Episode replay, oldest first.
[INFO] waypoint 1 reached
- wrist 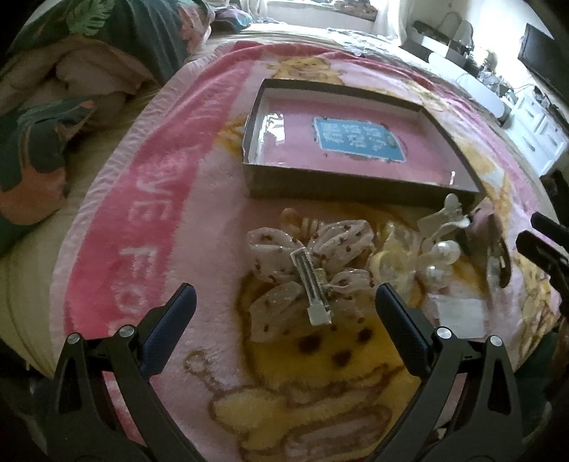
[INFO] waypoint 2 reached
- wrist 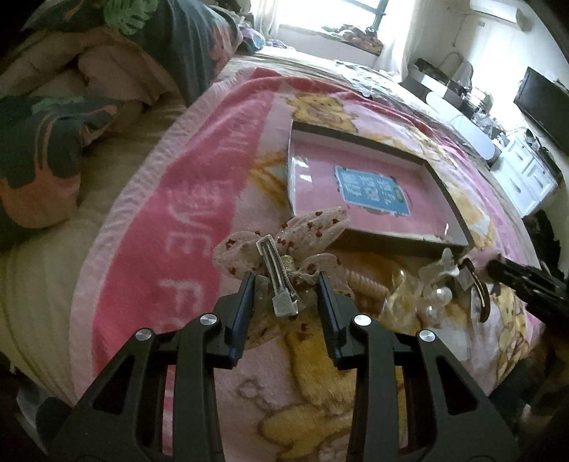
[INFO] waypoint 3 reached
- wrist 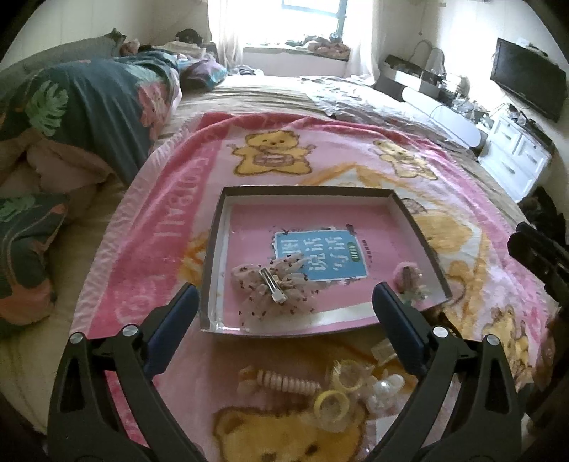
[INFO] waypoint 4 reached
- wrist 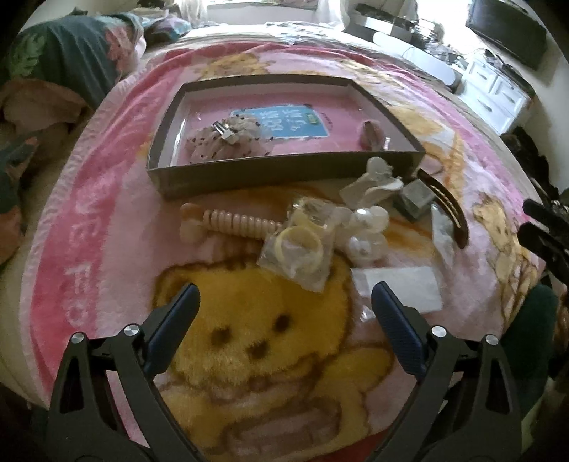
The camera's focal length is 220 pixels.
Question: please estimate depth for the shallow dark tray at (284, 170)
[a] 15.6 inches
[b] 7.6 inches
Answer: b

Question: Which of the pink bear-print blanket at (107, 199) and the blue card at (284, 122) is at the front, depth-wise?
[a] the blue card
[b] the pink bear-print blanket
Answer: b

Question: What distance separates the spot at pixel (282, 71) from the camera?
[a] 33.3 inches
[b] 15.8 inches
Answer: b

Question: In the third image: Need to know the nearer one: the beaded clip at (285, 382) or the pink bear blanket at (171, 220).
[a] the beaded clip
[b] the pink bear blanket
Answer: a

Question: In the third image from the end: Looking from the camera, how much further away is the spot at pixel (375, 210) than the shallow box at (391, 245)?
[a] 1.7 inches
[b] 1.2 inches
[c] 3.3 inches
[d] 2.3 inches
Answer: d

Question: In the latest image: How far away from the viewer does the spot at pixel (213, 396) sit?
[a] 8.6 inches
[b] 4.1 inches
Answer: b

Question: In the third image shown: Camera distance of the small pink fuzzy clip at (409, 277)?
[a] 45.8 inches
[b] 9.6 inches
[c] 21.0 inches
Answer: b

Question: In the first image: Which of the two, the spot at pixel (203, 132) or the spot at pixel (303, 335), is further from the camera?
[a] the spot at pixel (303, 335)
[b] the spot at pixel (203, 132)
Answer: b

